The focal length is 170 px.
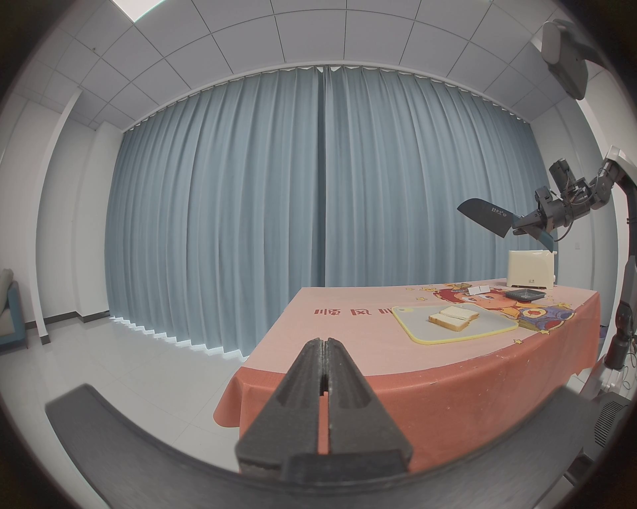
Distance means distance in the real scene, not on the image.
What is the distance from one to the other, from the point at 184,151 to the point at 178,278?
125.8 cm

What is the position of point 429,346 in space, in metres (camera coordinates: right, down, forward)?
(0.178, 0.149, 0.227)

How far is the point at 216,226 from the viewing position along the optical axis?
1.283 metres

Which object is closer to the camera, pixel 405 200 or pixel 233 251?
pixel 405 200

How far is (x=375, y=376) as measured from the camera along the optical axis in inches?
6.91

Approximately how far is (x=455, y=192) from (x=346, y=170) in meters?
0.942

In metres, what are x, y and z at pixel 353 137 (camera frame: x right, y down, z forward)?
(0.275, -0.936, 1.201)

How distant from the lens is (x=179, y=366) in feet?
3.356

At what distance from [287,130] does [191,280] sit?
1534mm

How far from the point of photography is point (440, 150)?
1.167m

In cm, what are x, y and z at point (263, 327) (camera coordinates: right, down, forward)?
(-44.2, 59.3, 128.4)

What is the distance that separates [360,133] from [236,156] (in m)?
1.069

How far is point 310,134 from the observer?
122.3cm

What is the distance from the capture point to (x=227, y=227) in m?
1.288

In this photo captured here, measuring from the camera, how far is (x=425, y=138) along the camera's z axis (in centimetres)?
117.7

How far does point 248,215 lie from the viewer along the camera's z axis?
1.288 metres

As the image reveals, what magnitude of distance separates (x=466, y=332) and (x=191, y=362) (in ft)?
5.952

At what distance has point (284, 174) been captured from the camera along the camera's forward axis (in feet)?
4.056

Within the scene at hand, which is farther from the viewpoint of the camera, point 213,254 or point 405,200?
point 213,254

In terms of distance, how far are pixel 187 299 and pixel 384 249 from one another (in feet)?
5.644
